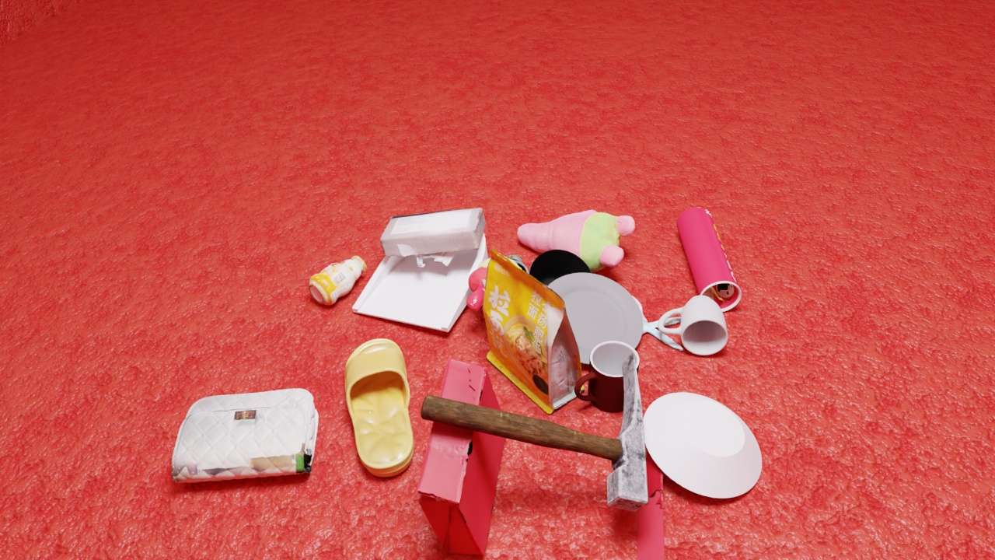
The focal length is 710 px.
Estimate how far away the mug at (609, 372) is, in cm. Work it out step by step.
Opposite edges: (616, 341), (599, 409)
Real size across the line of sight ≈ 10.6 cm
Apparent size = √((616 - 599)² + (409 - 341)²) = 70 px
Depth = focal length · real size / apparent size = 710 · 10.6 / 70 = 107.5 cm
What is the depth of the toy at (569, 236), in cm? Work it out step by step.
Opposite edges: (516, 232), (623, 250)
Real size across the line of sight ≈ 20.3 cm
Apparent size = √((623 - 516)² + (250 - 232)²) = 109 px
Depth = focal length · real size / apparent size = 710 · 20.3 / 109 = 132.2 cm
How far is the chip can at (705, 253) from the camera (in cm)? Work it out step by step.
Opposite edges: (686, 209), (727, 311)
Real size across the line of sight ≈ 19.9 cm
Apparent size = √((727 - 686)² + (311 - 209)²) = 110 px
Depth = focal length · real size / apparent size = 710 · 19.9 / 110 = 128.4 cm
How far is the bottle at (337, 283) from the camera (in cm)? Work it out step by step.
Opposite edges: (311, 296), (364, 262)
Real size across the line of sight ≈ 11.6 cm
Apparent size = √((364 - 311)² + (296 - 262)²) = 63 px
Depth = focal length · real size / apparent size = 710 · 11.6 / 63 = 130.7 cm
